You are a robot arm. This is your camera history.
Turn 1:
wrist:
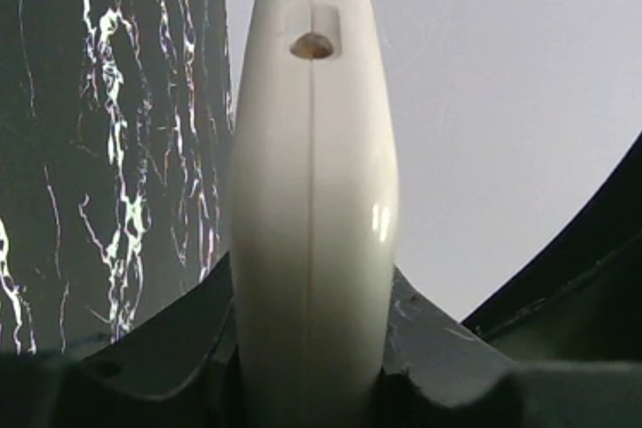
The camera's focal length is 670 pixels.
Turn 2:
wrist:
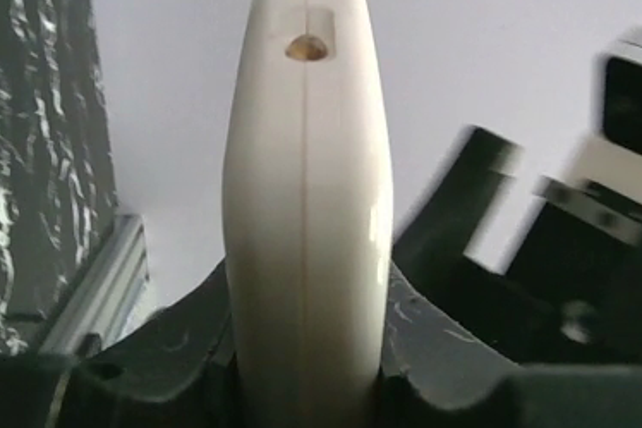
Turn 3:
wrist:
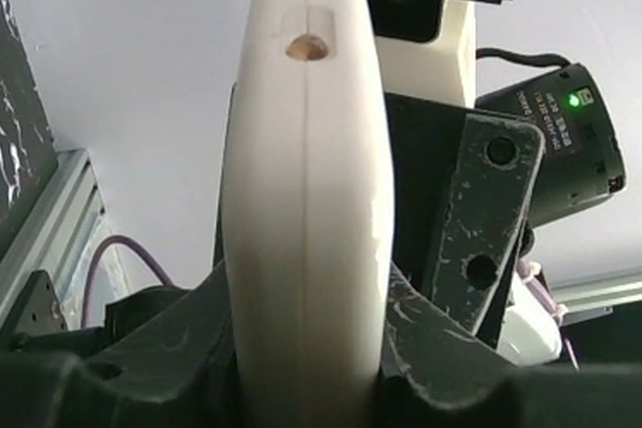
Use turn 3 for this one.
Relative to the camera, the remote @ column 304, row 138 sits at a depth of 6.3cm.
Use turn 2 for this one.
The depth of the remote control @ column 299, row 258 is 6.7cm.
